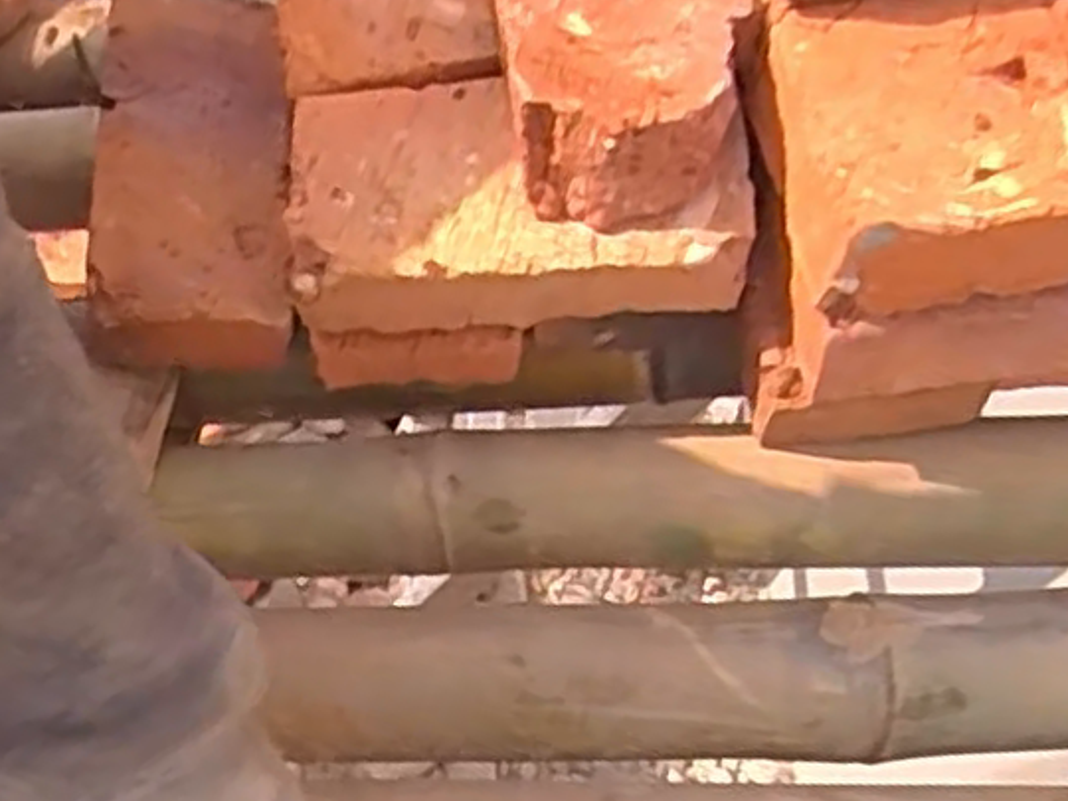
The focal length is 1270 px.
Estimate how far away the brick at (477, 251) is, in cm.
44.7
